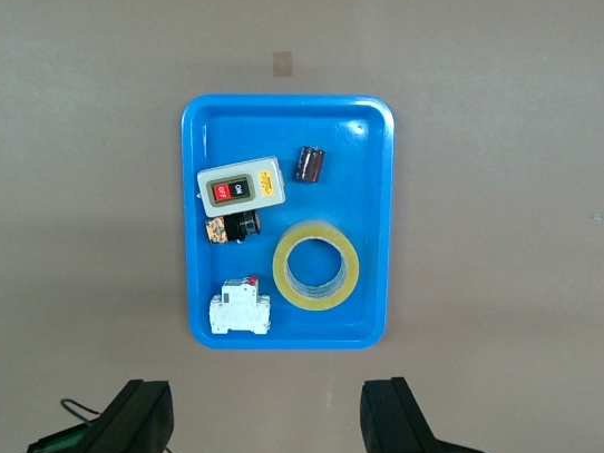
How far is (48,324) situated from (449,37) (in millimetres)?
665

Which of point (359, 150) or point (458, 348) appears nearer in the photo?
point (359, 150)

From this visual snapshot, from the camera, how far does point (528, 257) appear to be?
1.964 feet

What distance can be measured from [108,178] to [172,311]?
20.0cm

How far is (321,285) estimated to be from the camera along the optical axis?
0.600 meters

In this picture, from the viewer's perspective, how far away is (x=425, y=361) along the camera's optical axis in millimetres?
621

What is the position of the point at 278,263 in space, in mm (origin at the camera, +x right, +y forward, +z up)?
(-30, 546, -47)

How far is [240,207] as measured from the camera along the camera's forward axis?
52.9 centimetres

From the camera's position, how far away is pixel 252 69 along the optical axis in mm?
551

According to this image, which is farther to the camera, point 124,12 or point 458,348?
point 458,348

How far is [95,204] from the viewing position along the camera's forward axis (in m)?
0.573

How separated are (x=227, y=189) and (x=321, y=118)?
0.154 meters

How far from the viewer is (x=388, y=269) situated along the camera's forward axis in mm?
598

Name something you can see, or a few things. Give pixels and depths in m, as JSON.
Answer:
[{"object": "tray", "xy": [357, 169], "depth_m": 0.575}]

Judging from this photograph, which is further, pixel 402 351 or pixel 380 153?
pixel 402 351

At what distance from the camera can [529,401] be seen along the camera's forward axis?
0.634 meters

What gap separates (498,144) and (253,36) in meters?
0.346

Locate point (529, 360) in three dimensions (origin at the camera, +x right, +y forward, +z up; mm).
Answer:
(331, 624, -195)
